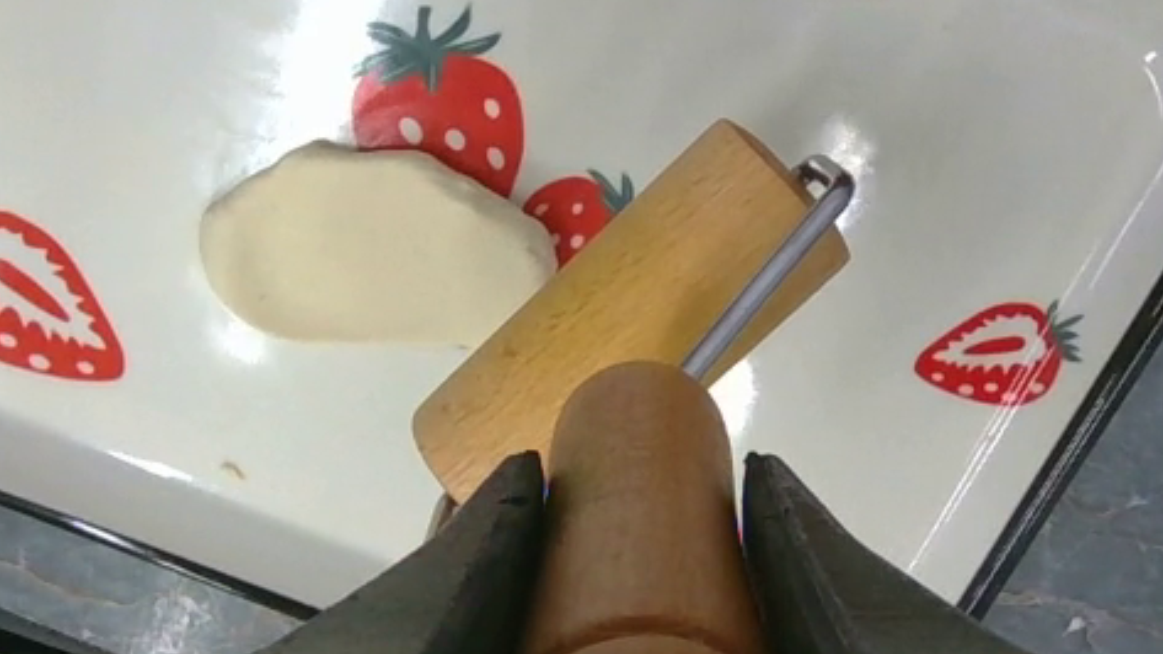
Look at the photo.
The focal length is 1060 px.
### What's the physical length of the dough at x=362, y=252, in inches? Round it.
Roughly 4 in.

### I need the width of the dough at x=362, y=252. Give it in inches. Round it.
About 2 in.

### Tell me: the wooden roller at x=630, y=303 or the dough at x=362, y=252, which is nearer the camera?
The wooden roller is closer to the camera.

